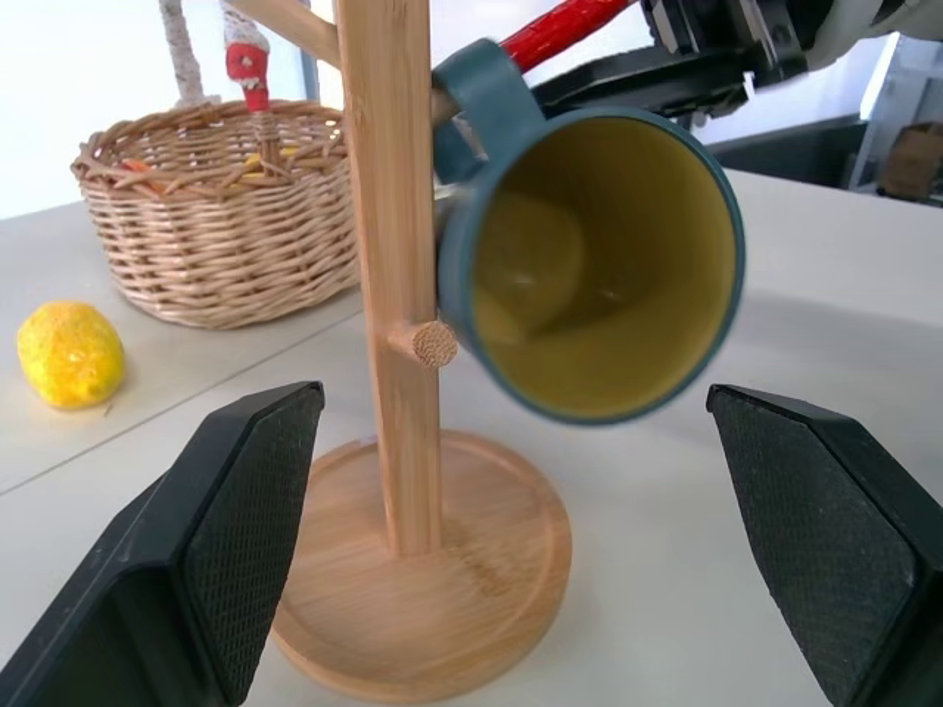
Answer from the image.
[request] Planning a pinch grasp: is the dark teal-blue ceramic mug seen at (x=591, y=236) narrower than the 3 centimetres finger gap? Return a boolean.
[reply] false
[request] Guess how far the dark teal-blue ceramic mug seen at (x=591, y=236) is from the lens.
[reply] ~18.7 centimetres
